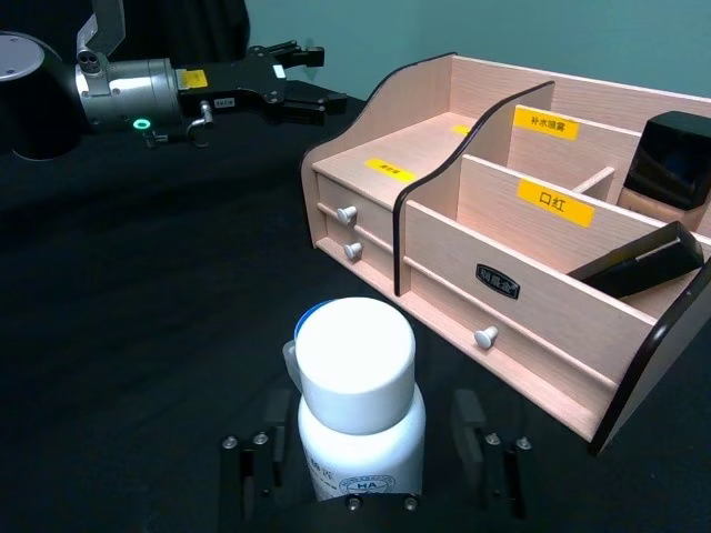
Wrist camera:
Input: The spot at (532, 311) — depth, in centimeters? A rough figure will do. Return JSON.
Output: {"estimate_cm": 25}
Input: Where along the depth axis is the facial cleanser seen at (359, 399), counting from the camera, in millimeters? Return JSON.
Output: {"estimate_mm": 121}
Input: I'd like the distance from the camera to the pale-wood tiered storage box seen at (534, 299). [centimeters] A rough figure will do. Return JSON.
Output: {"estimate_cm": 24}
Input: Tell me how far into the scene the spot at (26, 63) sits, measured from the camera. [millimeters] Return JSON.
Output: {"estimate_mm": 329}
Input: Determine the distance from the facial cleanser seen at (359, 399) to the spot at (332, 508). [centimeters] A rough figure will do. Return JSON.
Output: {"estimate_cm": 3}
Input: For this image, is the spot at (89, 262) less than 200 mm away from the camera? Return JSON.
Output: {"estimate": false}
